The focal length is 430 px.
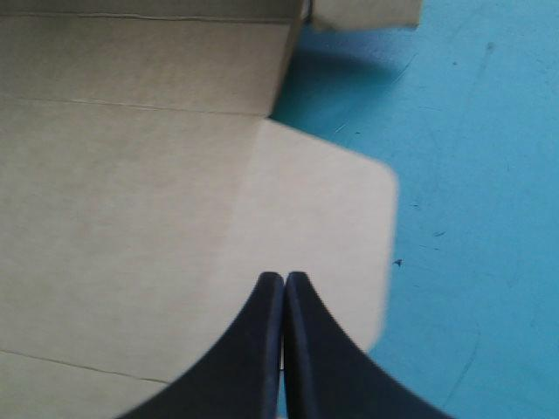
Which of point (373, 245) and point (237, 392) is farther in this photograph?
point (373, 245)

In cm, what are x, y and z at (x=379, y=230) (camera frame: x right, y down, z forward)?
(6.2, 2.6, 26.7)

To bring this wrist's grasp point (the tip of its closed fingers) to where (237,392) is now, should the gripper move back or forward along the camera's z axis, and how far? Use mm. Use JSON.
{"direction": "back", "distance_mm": 57}

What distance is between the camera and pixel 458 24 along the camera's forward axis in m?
0.37

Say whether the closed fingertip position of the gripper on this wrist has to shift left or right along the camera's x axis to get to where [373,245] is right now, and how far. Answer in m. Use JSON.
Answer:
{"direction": "right", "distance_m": 0.056}

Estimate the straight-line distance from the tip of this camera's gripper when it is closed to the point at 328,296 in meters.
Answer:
0.13

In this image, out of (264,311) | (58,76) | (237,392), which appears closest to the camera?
(237,392)

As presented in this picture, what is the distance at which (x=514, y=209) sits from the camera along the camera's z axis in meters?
0.27

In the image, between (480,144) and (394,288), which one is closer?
(394,288)

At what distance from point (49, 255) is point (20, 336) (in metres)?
0.05

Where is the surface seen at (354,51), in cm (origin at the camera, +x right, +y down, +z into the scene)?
(6.2, -11.4, 35.7)

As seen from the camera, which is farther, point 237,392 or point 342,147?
point 342,147

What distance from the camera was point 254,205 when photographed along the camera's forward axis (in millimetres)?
277

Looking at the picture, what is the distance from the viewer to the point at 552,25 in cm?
36.7

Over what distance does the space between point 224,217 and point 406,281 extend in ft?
0.38

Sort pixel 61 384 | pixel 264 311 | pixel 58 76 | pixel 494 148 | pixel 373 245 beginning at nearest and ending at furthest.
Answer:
pixel 264 311
pixel 61 384
pixel 373 245
pixel 494 148
pixel 58 76

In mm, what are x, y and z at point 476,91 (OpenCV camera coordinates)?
(150, -74, 329)

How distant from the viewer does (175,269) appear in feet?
0.84

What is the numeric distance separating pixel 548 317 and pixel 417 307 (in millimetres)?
70

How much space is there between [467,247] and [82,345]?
22.5 centimetres

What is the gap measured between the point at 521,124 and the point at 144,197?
0.27 m

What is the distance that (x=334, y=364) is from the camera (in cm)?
7.6

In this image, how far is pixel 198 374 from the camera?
7.1 cm

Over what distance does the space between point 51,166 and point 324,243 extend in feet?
0.63

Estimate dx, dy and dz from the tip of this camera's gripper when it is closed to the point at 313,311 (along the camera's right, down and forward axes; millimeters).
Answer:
(6, -5, -27)

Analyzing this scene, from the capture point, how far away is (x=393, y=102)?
0.33 m

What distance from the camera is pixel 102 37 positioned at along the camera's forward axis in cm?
36.7
